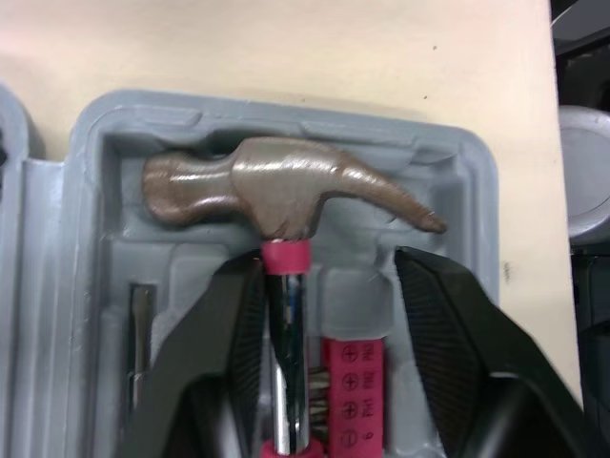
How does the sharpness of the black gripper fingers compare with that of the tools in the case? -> The fingers are blurrier.
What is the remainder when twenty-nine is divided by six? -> The remainder is five.
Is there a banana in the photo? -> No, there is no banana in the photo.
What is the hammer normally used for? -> It is normally used for driving in and pulling out nails.
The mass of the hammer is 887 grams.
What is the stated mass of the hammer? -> 887 grams
Depth reading at the moulded grey plastic case at pixel [448, 162], in centimeters? Answer in JSON. -> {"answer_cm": 11.9}
